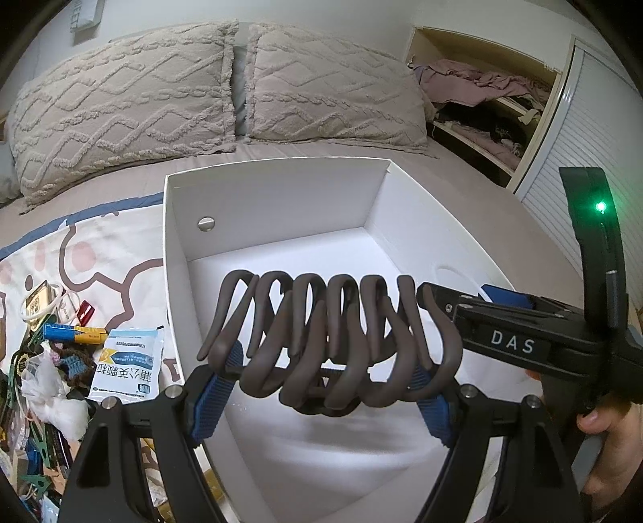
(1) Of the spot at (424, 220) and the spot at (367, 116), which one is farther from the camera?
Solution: spot at (367, 116)
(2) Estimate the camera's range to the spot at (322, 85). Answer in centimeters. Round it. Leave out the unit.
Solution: 53
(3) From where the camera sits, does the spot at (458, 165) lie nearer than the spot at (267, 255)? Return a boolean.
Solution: false
